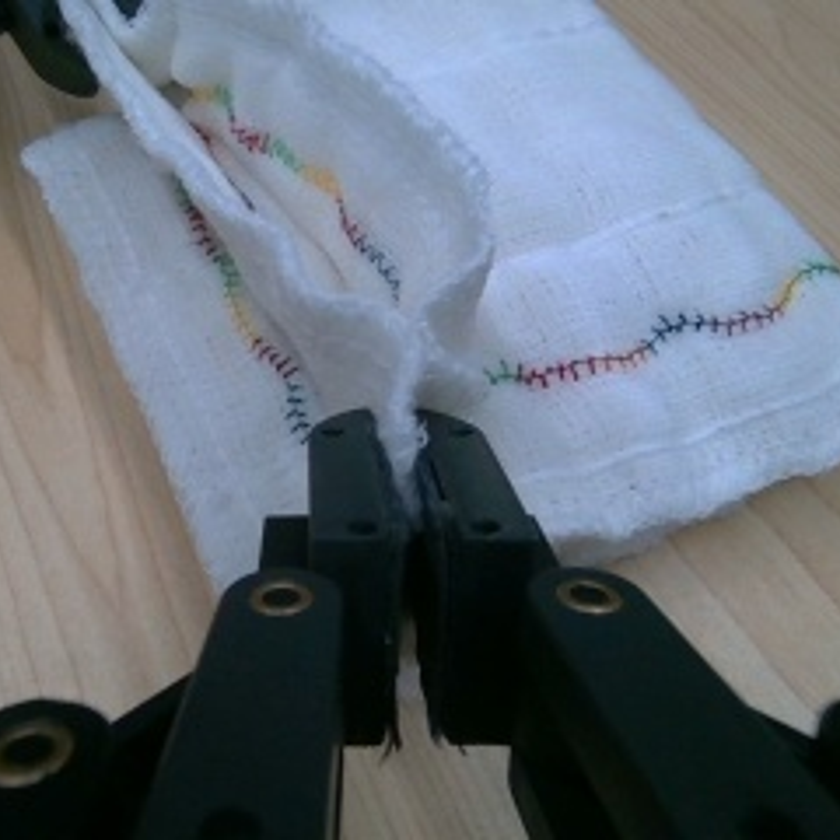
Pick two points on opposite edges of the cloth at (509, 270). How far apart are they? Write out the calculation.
True size: about 14.1 cm
Edges: (90, 295), (823, 253)
Size in the image = sqrt((823 - 90)^2 + (295 - 253)^2) = 734 px
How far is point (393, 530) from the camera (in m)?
0.078
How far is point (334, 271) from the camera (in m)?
0.126
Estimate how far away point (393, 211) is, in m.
0.123
